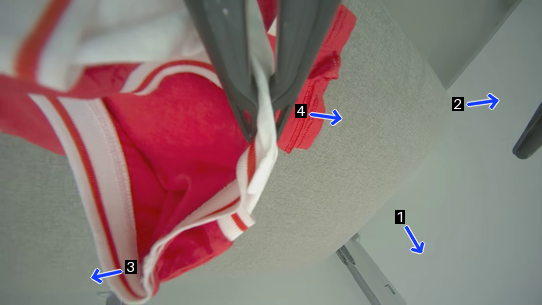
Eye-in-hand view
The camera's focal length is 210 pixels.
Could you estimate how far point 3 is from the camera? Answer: approximately 253mm
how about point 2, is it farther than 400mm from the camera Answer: yes
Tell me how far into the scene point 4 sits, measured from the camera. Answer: approximately 252mm
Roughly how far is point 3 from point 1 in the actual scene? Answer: approximately 947mm
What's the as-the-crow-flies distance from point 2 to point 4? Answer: approximately 891mm
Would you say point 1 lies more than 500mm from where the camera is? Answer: yes
